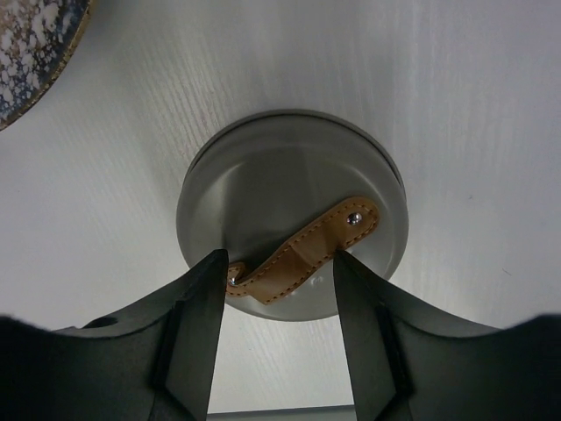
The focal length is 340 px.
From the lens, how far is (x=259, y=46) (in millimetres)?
130

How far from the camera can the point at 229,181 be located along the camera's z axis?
0.138 metres

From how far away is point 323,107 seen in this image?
0.463 feet

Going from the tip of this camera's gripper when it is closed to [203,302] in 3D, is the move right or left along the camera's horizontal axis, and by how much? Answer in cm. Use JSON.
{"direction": "left", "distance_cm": 2.3}

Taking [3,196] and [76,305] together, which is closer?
[3,196]

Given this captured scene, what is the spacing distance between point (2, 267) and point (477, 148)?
0.261m

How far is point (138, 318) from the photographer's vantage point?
77 millimetres

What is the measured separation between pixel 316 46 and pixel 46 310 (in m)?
0.224

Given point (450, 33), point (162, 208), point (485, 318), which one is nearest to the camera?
point (450, 33)

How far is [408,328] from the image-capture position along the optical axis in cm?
6.8

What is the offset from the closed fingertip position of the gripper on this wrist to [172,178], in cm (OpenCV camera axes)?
(-5.1, -3.6, 1.3)

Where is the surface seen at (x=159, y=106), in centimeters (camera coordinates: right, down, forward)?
(-5.2, -4.5, 14.4)

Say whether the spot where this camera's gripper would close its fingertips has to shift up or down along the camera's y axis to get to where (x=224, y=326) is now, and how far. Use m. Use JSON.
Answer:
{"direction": "down", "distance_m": 0.051}

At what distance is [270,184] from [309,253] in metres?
0.034

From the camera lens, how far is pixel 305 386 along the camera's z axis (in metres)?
0.246

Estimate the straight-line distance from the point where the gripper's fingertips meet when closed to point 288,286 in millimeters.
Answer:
14

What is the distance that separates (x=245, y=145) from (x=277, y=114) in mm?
21

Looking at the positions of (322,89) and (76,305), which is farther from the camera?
(76,305)

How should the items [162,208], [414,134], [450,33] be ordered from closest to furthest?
[450,33], [414,134], [162,208]

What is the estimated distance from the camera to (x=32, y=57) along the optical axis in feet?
0.401

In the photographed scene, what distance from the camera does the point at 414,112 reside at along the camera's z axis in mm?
140

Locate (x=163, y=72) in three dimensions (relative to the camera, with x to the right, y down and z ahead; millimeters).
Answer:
(-48, -57, 137)

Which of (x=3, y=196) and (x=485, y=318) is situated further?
(x=485, y=318)

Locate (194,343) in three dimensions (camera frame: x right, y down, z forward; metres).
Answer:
(-0.025, 0.035, 0.094)

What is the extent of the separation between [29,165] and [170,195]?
6.8 cm

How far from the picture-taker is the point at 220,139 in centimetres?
14.6

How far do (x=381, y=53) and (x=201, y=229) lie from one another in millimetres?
102
